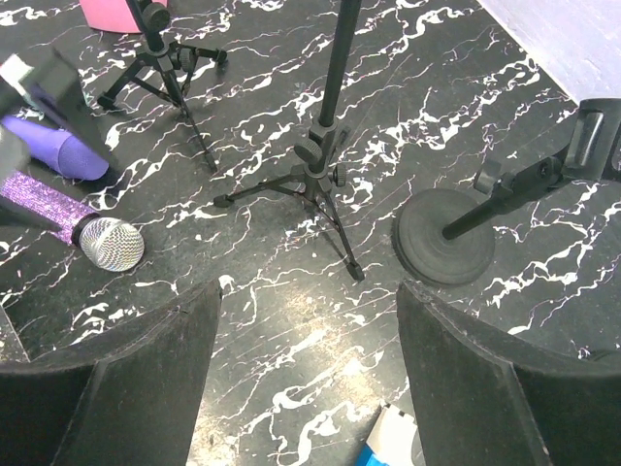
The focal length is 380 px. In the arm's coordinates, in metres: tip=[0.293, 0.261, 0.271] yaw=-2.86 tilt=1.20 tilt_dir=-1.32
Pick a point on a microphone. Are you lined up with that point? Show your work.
Microphone: at (113, 245)
Where the gripper would land, going straight down: (288, 337)
Offset right in the picture ≈ -0.167 m
Offset up in the picture ≈ 0.078 m
Picture right, in the arm's axes = (cos(yaw), sin(yaw)) = (cos(-2.86), sin(-2.86)) = (-0.961, -0.278)
Picture up, in the arm's axes = (-sin(yaw), cos(yaw)) = (0.278, -0.961)
Move = offset right · picture right + offset up · picture up = -0.167 · (-0.961, -0.278) + 0.078 · (0.278, -0.961) = (0.182, -0.029) m
Goal = tip + move = (0.293, 0.261) + (0.182, -0.029) = (0.475, 0.232) m
Distance to move = √(0.182² + (-0.029)²) = 0.184 m
Lined up (within 0.02 m)? 0.184 ≥ 0.02, so no
